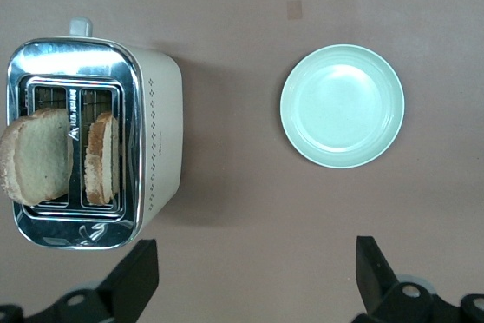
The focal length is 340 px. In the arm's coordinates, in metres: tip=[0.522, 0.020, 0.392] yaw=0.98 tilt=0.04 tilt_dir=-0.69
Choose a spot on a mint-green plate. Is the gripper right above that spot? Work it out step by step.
Mint-green plate: pixel (342, 106)
Spot straight below the gripper: (275, 125)
Error right in the image ≈ 0.110 m
Error up in the image ≈ 0.030 m
Image right, in the arm's axes = (cos(yaw), sin(yaw)) = (cos(0.98), sin(0.98)) = (0.557, 0.830)
Image up, in the arm's axes = (-sin(yaw), cos(yaw)) = (-0.830, 0.557)
Move = error right * image right + error up * image up = 0.110 * (0.557, 0.830) + 0.030 * (-0.830, 0.557) = (0.036, 0.108) m
Target = tip + move = (0.522, 0.020) + (0.036, 0.108) = (0.558, 0.128) m
Distance to move = sqrt(0.036^2 + 0.108^2) = 0.114 m
Lined up (within 0.02 m)? 0.114 >= 0.02, so no
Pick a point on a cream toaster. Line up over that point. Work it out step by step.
Cream toaster: pixel (155, 131)
Spot straight below the gripper: (275, 125)
Error right in the image ≈ -0.147 m
Error up in the image ≈ 0.017 m
Image right, in the arm's axes = (cos(yaw), sin(yaw)) = (cos(0.98), sin(0.98)) = (0.557, 0.830)
Image up, in the arm's axes = (-sin(yaw), cos(yaw)) = (-0.830, 0.557)
Move = error right * image right + error up * image up = -0.147 * (0.557, 0.830) + 0.017 * (-0.830, 0.557) = (-0.096, -0.113) m
Target = tip + move = (0.522, 0.020) + (-0.096, -0.113) = (0.426, -0.093) m
Distance to move = sqrt((-0.096)^2 + (-0.113)^2) = 0.148 m
Already lined up (within 0.02 m)? 0.148 >= 0.02, so no
